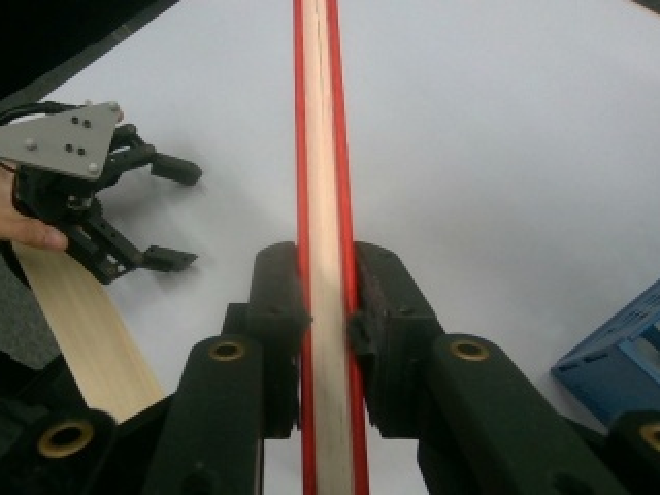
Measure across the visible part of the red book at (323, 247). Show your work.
True size ≈ 1.2 cm
Edge pixels: (300, 248), (353, 247)
Size in pixels = √((353 - 300)² + (248 - 247)²) = 53 px
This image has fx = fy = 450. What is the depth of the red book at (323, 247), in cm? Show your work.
Distance from the camera = focal length · true size / size in pixels = 450 · 1.2 / 53 = 10.2 cm
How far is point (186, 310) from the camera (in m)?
0.36
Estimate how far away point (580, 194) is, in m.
0.33
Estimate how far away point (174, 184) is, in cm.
40.7
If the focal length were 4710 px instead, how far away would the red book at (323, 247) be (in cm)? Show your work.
Distance from the camera = focal length · true size / size in pixels = 4710 · 1.2 / 53 = 106.6 cm
